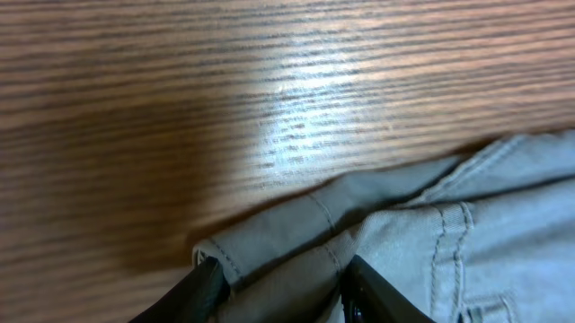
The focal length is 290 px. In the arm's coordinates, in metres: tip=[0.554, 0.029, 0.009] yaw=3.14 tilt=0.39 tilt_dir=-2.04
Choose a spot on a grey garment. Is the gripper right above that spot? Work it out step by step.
Grey garment: pixel (458, 224)
Spot straight below the gripper: (285, 265)
Offset right in the picture ≈ 0.068 m
Offset up in the picture ≈ 0.008 m
Picture right, in the arm's axes = (cos(yaw), sin(yaw)) = (cos(3.14), sin(3.14)) = (-1.000, 0.002)
Picture up, in the arm's axes = (-sin(yaw), cos(yaw)) = (-0.002, -1.000)
Move = offset right · picture right + offset up · picture up = 0.068 · (-1.000, 0.002) + 0.008 · (-0.002, -1.000) = (-0.068, -0.008) m
New position = tip + move = (0.554, 0.029) + (-0.068, -0.008) = (0.486, 0.021) m
Length of the move = √((-0.068)² + (-0.008)²) = 0.068 m
Lined up (within 0.02 m)? 0.068 ≥ 0.02, so no
